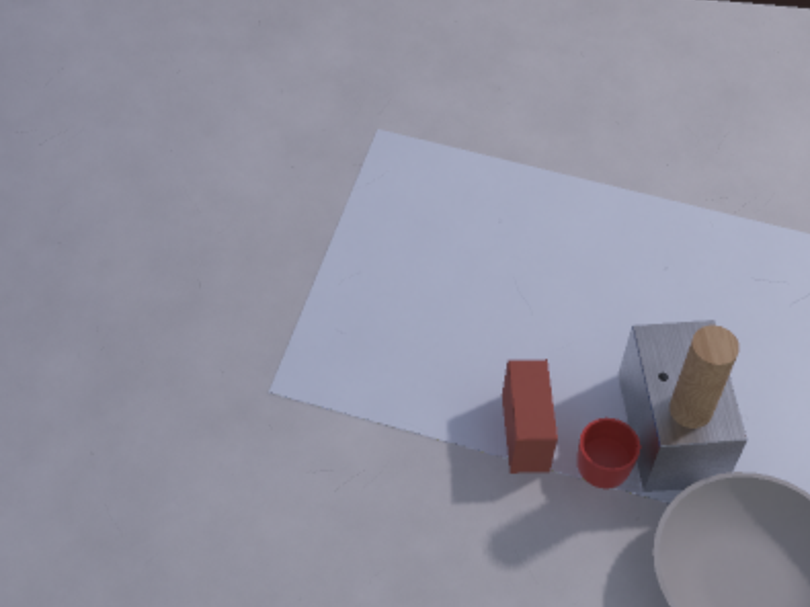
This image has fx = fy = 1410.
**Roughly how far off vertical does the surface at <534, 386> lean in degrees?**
90 degrees

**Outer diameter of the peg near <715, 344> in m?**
0.024 metres

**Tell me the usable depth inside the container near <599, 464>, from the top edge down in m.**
0.019 metres

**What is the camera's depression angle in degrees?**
55 degrees

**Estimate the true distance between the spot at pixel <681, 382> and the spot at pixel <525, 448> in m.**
0.097 metres

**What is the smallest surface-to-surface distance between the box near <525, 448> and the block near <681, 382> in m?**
0.049 metres

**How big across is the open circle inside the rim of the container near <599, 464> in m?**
0.031 metres

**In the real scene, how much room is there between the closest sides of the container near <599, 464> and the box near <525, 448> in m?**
0.015 metres

